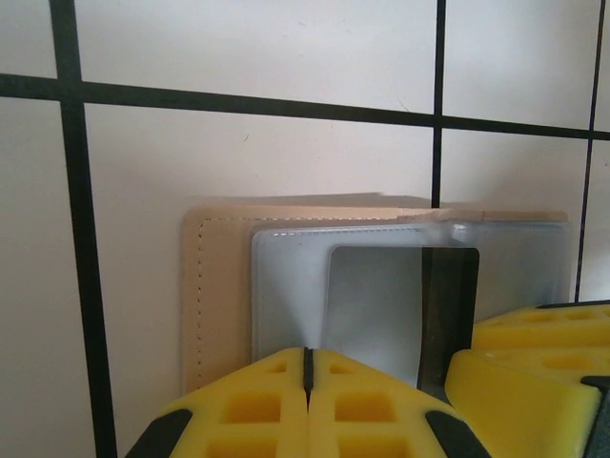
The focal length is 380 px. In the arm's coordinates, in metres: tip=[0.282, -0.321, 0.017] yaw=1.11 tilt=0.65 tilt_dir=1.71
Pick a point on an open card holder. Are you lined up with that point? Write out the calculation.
Open card holder: pixel (224, 287)
Where the gripper would land if lowered vertically: (291, 355)
Error right in the picture: about -0.018 m
Error up in the picture: about 0.021 m
Picture right, in the arm's axes = (cos(yaw), sin(yaw)) = (cos(1.11), sin(1.11)) = (0.445, 0.896)
Picture up, in the arm's axes = (-sin(yaw), cos(yaw)) = (-0.896, 0.445)
Move = error right * picture right + error up * picture up = -0.018 * (0.445, 0.896) + 0.021 * (-0.896, 0.445) = (-0.027, -0.007) m
Target = tip + move = (0.282, -0.321) + (-0.027, -0.007) = (0.255, -0.328) m
Length of the move = sqrt((-0.027)^2 + (-0.007)^2) = 0.028 m
Lined up (within 0.02 m)? 0.028 >= 0.02, so no
